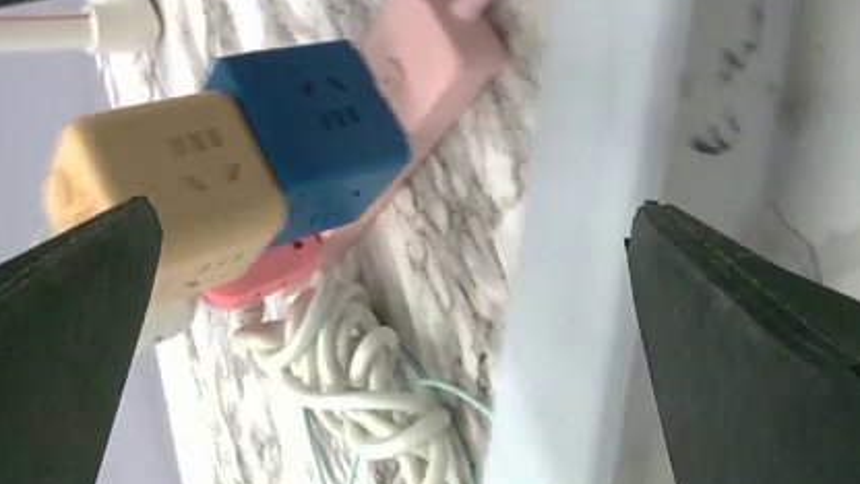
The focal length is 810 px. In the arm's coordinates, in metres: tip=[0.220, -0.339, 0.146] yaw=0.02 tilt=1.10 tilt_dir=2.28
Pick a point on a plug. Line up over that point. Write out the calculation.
Plug: pixel (331, 139)
Going straight down, the gripper lands at: (750, 157)
Gap right in the picture ≈ -0.134 m
Gap up in the picture ≈ -0.004 m
Picture right, in the arm's axes = (cos(yaw), sin(yaw)) = (cos(0.02), sin(0.02)) = (1.000, 0.020)
Picture up, in the arm's axes = (-sin(yaw), cos(yaw)) = (-0.020, 1.000)
Move = gap right × picture right + gap up × picture up = -0.134 × (1.000, 0.020) + (-0.004) × (-0.020, 1.000) = (-0.134, -0.007) m
Goal = tip + move = (0.220, -0.339) + (-0.134, -0.007) = (0.086, -0.346) m
Distance to move = √((-0.134)² + (-0.007)²) = 0.134 m
Lined up before the move (within 0.02 m)? 0.134 ≥ 0.02, so no
